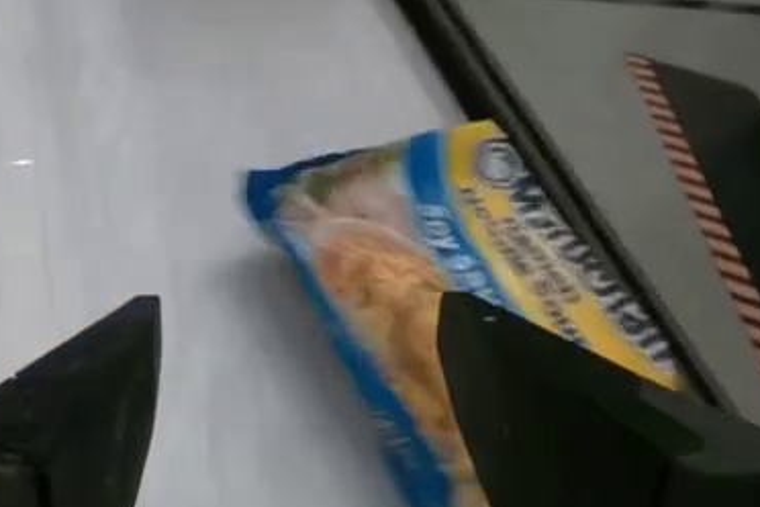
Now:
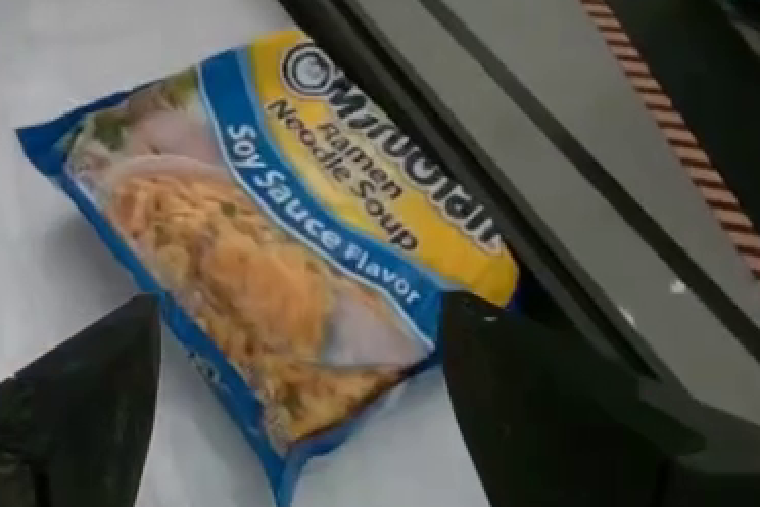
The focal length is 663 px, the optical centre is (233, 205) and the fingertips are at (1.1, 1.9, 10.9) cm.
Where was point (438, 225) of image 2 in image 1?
[612, 338]
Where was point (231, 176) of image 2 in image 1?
[426, 253]
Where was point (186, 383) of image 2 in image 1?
[353, 439]
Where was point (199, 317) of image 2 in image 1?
[393, 382]
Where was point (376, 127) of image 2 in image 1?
[555, 230]
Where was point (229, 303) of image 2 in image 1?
[426, 374]
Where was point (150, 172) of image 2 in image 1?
[356, 235]
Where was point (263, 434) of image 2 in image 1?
out of view
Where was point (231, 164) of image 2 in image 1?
[426, 241]
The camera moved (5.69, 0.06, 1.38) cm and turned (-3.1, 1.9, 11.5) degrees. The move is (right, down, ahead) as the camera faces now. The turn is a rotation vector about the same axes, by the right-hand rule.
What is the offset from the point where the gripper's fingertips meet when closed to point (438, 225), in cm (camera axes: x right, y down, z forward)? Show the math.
Same point in image 1: (612, 338)
Lens distortion: small
With the camera's turn undone = (612, 338) rotated by (3.1, -1.9, -11.5) degrees = (596, 225)
Disparity in x = 596 - 438 = 158 px
Pixels from centre = 596 - 233 = 363 px
Depth = (focal length · move right - pixels from centre · move ahead) / disparity = (663 · 5.69 - 363 · 1.38) / 158 = (3772.47 - 500.94) / 158 = 3271.53 / 158 = 20.7 cm
Right of the camera = (x - centre x) · depth / focal length = (438 - 233) · 20.7 / 663 = 6.4 cm
Down from the camera = (y - centre y) · depth / focal length = (225 - 205) · 20.7 / 663 = 0.6 cm
Offset = (right, down, depth) - fingertips = (6.4, 0.6, 20.7) - (1.1, 1.9, 10.9) = (5.3, -1.3, 9.8) cm
Between the fingers? no
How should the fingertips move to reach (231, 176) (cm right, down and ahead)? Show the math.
Same point in image 1: (426, 253)
Lens distortion: small
With the camera's turn undone = (426, 253) rotated by (3.1, -1.9, -11.5) degrees = (404, 180)
Disparity in x = 404 - 231 = 173 px
Pixels from centre = 404 - 233 = 171 px
Depth = (focal length · move right - pixels from centre · move ahead) / disparity = (663 · 5.69 - 171 · 1.38) / 173 = (3772.47 - 235.98) / 173 = 3536.49 / 173 = 20.4 cm
Right of the camera = (x - centre x) · depth / focal length = (231 - 233) · 20.4 / 663 = -0.1 cm
Down from the camera = (y - centre y) · depth / focal length = (176 - 205) · 20.4 / 663 = -0.9 cm
Offset = (right, down, depth) - fingertips = (-0.1, -0.9, 20.4) - (1.1, 1.9, 10.9) = (-1.2, -2.8, 9.5) cm
Between the fingers? no
